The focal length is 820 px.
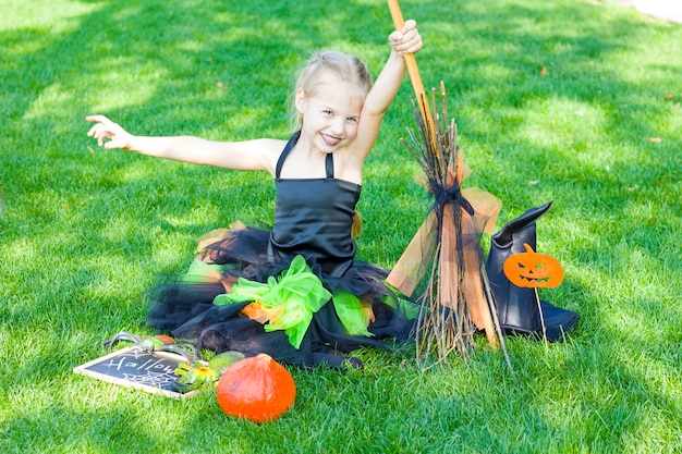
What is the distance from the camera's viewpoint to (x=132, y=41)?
8.09 meters

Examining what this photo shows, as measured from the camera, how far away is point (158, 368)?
9.91 feet

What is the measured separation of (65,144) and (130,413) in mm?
3421

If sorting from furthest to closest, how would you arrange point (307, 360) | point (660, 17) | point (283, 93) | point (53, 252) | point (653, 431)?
1. point (660, 17)
2. point (283, 93)
3. point (53, 252)
4. point (307, 360)
5. point (653, 431)

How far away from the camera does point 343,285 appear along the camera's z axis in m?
3.24

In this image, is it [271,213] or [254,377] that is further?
[271,213]

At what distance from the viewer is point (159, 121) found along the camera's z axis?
6098mm

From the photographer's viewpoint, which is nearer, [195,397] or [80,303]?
[195,397]

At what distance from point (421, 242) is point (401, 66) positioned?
0.65 metres

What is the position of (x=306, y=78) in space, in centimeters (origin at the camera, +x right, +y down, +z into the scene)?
(-14, -60, 335)

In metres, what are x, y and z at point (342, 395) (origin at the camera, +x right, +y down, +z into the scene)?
(0.01, 0.58, 2.84)

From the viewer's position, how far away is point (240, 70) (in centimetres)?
726

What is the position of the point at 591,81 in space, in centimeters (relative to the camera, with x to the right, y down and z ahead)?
(200, -117, 658)

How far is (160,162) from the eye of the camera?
210 inches

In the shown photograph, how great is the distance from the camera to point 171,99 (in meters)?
6.62

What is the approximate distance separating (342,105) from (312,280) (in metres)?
0.70

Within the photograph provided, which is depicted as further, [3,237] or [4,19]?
[4,19]

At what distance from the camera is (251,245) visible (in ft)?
11.9

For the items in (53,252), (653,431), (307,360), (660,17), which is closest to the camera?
(653,431)

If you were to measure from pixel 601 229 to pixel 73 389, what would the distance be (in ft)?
8.78

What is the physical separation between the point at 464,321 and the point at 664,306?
0.93 metres

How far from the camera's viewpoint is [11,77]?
713 cm

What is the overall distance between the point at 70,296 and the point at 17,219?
3.56 feet
